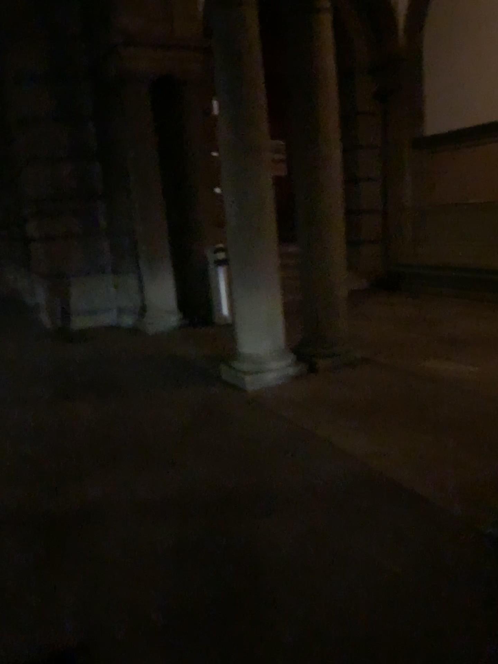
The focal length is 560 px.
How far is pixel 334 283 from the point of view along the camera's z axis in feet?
16.0

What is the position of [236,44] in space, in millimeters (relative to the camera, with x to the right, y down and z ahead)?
(-89, -2107, 4176)

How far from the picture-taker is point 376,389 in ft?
13.7

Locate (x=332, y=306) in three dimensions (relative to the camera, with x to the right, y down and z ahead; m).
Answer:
(0.74, -0.16, 4.91)

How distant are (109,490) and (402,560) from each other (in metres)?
1.59

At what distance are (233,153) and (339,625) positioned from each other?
11.2 ft

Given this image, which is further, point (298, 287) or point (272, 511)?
point (298, 287)

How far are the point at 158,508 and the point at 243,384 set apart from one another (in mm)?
1850

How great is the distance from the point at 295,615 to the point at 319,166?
3.60m

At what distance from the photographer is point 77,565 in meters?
2.42

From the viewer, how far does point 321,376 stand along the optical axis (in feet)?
15.1

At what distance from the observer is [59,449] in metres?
3.63

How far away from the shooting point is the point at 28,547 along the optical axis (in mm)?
2580

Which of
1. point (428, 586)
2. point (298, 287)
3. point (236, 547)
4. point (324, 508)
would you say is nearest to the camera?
point (428, 586)

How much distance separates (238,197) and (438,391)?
6.95 feet

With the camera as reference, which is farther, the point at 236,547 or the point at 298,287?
the point at 298,287

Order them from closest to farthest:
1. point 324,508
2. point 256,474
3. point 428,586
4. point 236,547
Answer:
1. point 428,586
2. point 236,547
3. point 324,508
4. point 256,474

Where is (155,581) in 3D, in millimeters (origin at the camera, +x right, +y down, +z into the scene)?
(-376, 1043, 2264)

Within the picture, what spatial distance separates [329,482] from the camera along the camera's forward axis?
9.43 feet

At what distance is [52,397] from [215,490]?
2318 millimetres

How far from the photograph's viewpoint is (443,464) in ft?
9.61

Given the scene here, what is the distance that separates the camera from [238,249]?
454cm

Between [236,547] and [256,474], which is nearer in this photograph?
[236,547]
